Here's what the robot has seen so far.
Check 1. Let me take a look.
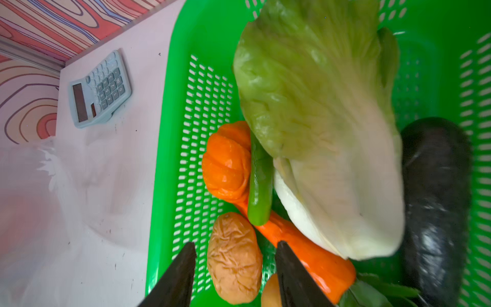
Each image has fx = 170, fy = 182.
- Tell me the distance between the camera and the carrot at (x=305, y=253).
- 153 millimetres
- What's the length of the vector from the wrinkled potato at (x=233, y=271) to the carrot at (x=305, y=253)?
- 70 millimetres
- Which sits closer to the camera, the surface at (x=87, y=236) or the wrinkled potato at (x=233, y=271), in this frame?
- the wrinkled potato at (x=233, y=271)
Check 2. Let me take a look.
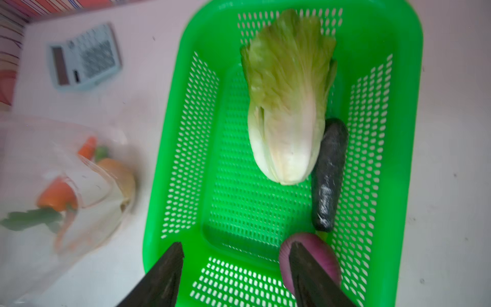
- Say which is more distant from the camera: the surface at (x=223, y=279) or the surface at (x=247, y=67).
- the surface at (x=223, y=279)
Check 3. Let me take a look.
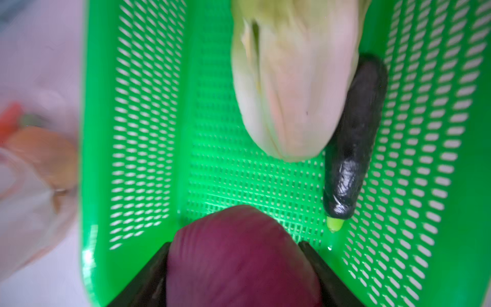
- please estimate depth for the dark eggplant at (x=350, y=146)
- 153 millimetres
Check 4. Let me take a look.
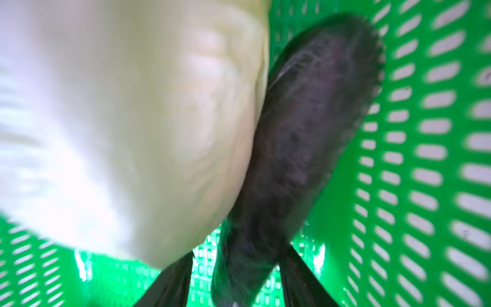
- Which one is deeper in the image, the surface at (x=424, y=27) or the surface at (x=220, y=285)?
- the surface at (x=220, y=285)
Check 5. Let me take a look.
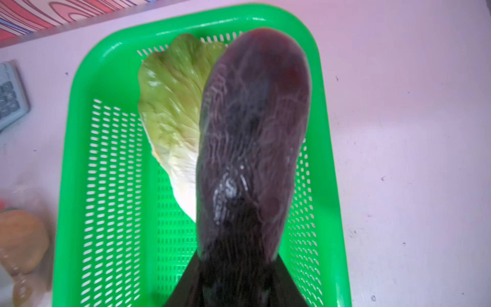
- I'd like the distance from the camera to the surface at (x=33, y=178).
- 304 millimetres
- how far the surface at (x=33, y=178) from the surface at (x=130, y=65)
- 284 millimetres
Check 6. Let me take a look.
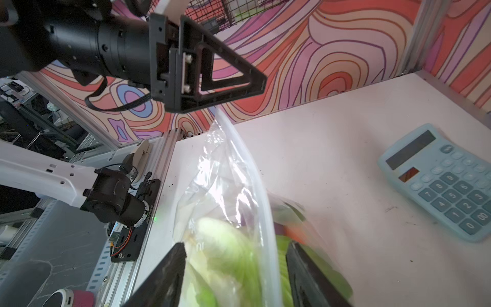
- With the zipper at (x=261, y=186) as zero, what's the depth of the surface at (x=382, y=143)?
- 247 millimetres
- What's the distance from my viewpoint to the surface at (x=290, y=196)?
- 352 millimetres
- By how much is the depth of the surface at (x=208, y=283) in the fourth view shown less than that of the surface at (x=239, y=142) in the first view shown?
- 30 millimetres
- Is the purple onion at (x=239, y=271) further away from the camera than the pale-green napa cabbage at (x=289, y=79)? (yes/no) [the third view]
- no
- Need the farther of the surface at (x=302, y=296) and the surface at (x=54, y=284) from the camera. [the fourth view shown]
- the surface at (x=54, y=284)
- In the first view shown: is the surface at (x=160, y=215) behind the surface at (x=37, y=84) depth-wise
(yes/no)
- no
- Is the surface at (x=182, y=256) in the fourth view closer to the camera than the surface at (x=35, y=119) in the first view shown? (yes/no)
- yes
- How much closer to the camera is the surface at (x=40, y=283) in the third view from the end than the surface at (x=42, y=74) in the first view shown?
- 407 millimetres
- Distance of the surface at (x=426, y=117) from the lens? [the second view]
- 232 millimetres
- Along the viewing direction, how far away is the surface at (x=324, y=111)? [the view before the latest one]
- 148 millimetres
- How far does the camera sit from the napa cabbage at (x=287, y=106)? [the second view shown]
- 185 millimetres
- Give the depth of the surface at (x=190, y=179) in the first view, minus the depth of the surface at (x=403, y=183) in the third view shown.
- 50 millimetres
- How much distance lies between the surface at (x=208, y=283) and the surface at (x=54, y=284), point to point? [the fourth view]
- 129 millimetres
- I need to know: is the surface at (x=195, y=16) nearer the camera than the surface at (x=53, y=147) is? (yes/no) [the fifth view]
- yes
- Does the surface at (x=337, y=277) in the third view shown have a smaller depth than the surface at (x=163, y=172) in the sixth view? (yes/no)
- yes
